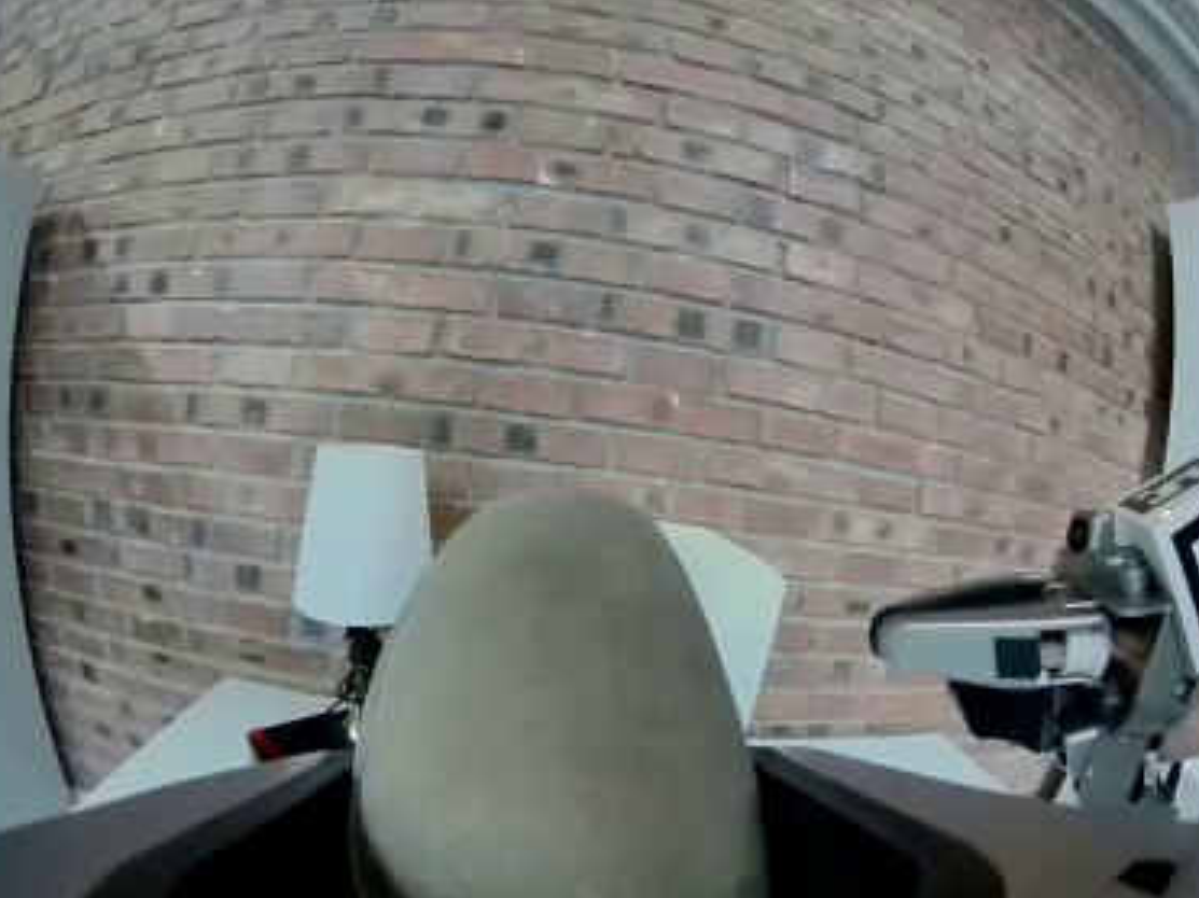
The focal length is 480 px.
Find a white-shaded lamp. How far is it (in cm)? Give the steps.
Pixel: (363, 557)
Edge pixels: (354, 624), (379, 448)
Span in pixels = sqrt((379 - 354)**2 + (624 - 448)**2) = 178 px
True span ~ 17.9 cm
Distance = focal length * true span / span in pixels = 480 * 17.9 / 178 = 48.3 cm
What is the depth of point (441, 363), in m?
0.592
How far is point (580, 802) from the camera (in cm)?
6.2
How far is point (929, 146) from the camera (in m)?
0.569
